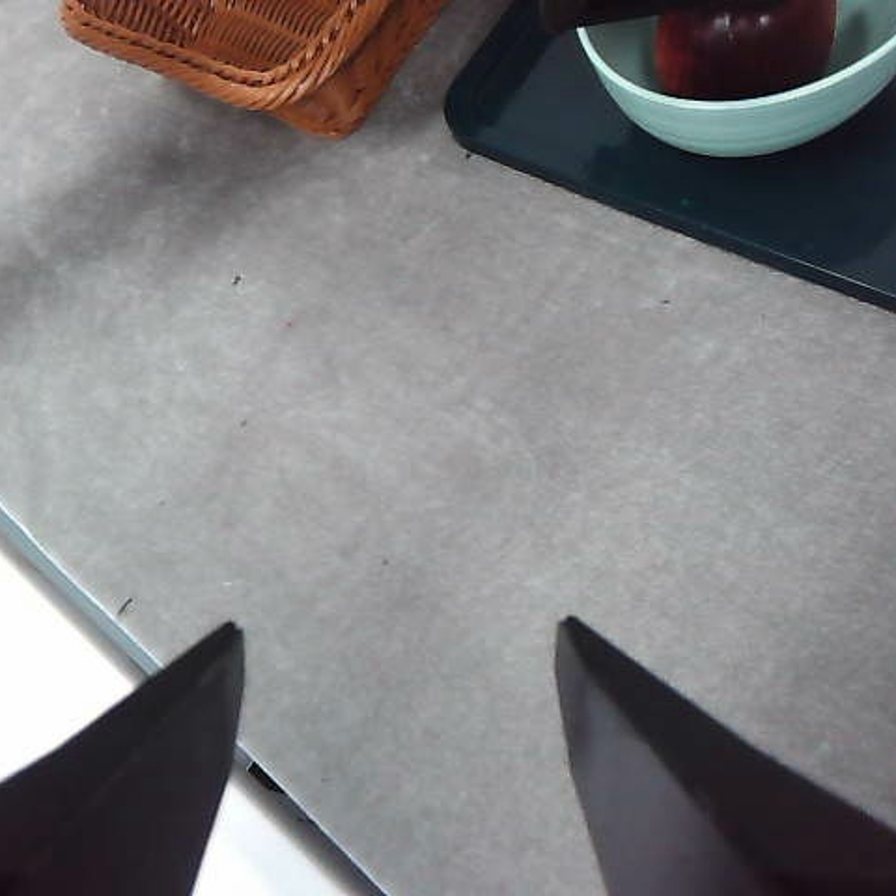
to reach the dark rectangular tray at column 863, row 210 the gripper should move how much each direction in its frame
[centimetres] Round it.
16 centimetres right, 4 centimetres up, 20 centimetres forward
to reach the teal bowl at column 855, row 79 the gripper should move how much each direction in its frame
[centimetres] Round it.
14 centimetres right, 8 centimetres up, 18 centimetres forward
to reach the wicker basket at column 316, row 64 the gripper should move how much each direction in its frame
[centimetres] Round it.
3 centimetres left, 9 centimetres up, 27 centimetres forward
